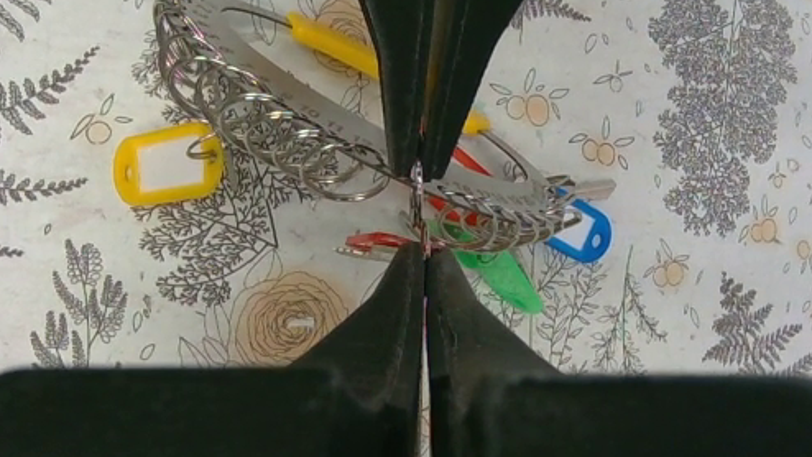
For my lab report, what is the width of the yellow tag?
0.022 metres
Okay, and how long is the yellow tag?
0.034 metres
